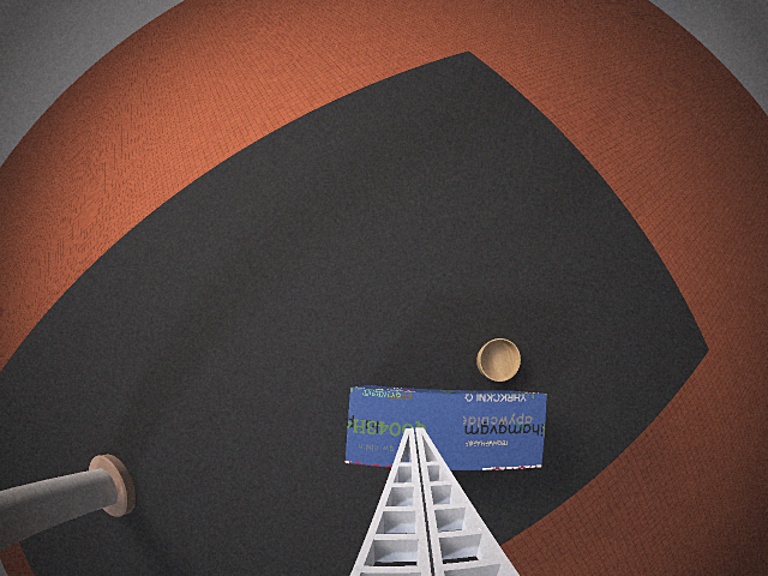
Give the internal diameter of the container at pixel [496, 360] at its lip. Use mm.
40
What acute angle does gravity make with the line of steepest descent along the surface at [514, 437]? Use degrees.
90
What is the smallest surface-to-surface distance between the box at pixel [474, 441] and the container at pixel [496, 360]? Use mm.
9
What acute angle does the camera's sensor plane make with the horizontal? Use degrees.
16
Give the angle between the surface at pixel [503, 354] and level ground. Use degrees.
0
